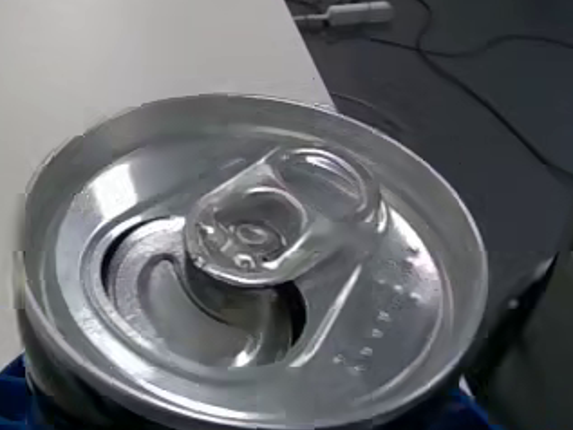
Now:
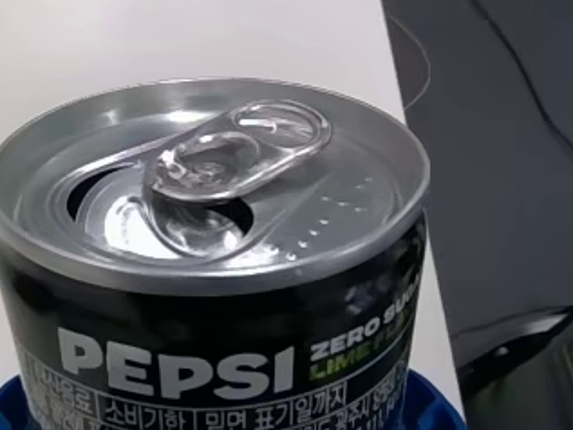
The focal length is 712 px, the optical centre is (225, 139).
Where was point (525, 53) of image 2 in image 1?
[500, 104]
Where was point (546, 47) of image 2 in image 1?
[520, 95]
